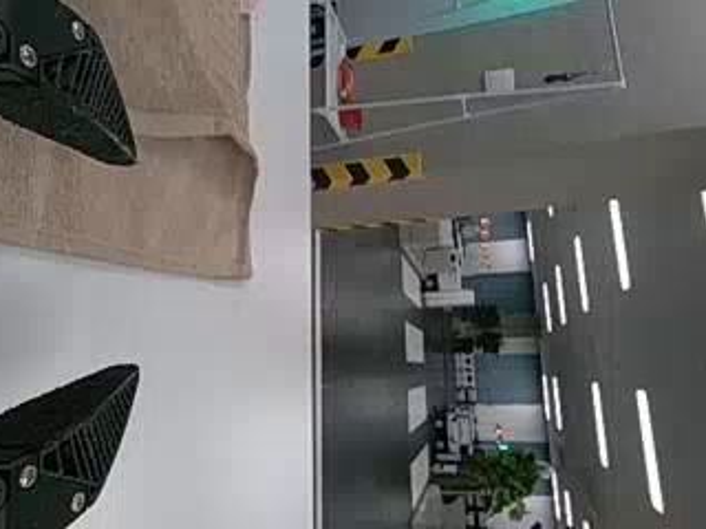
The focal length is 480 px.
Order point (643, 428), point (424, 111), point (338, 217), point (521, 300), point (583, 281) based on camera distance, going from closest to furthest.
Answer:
point (424, 111) < point (338, 217) < point (643, 428) < point (583, 281) < point (521, 300)

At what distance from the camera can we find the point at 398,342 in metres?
6.108

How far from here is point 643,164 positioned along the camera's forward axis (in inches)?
87.68

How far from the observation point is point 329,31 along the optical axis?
2095 millimetres

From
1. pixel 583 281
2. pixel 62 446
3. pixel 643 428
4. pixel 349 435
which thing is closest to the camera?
pixel 62 446

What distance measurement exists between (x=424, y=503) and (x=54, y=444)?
7.522 meters

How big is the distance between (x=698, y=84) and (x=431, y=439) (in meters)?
7.691

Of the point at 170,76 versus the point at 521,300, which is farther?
the point at 521,300

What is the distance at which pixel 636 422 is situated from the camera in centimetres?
593.9

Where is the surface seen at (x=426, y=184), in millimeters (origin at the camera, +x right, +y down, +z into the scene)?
(354, -391, 2355)

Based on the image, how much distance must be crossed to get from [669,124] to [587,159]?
31.6 cm

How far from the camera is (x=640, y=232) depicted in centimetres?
529.1

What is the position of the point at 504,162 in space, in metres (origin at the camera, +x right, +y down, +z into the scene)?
(0.661, -0.452, 2.154)

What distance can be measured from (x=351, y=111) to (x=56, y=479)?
2170 millimetres

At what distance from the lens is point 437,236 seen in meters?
7.382

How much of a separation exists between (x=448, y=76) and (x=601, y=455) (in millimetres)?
7561

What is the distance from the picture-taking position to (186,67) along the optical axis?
332mm

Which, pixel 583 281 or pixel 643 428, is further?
pixel 583 281

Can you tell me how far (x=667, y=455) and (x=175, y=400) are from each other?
593.7 cm

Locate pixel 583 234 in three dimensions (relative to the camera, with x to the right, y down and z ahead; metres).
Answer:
(3.745, -0.487, 8.073)

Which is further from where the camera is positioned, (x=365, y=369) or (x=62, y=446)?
(x=365, y=369)

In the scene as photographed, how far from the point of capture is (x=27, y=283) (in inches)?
9.08

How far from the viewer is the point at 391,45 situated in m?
2.363
